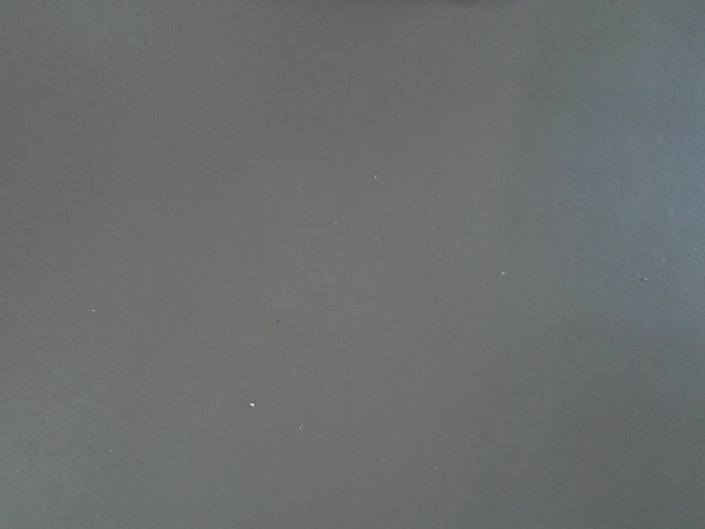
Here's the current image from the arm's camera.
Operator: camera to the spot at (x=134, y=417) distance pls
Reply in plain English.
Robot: It's about 356 mm away.
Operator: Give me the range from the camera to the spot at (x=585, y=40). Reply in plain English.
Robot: About 365 mm.
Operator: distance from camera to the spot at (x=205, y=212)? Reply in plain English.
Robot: It's about 351 mm away.
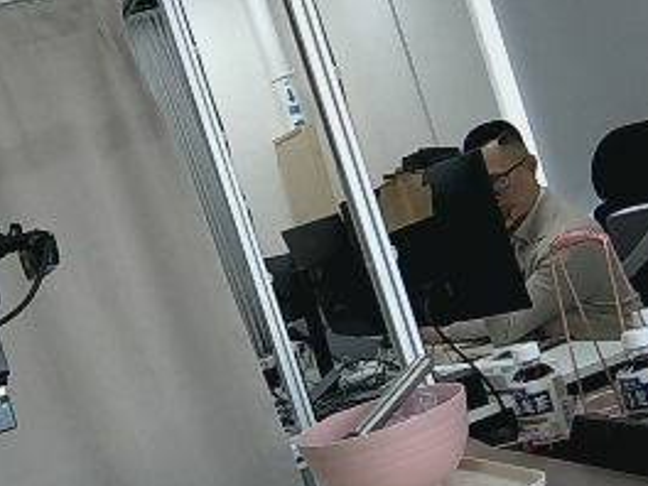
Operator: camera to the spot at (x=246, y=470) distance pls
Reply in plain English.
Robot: It's about 2005 mm away.
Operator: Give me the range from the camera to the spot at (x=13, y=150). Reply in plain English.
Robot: About 1962 mm.
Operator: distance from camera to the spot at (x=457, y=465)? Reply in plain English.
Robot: It's about 1229 mm away.
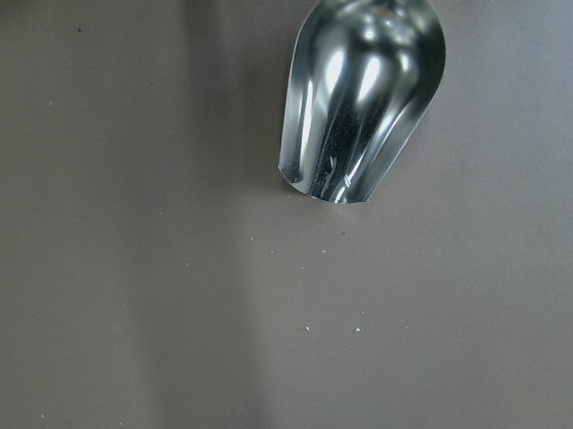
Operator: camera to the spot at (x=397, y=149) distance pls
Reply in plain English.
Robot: It's about 286 mm away.
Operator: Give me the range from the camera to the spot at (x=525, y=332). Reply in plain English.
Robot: About 321 mm.
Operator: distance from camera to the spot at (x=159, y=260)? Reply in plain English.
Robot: It's about 321 mm away.
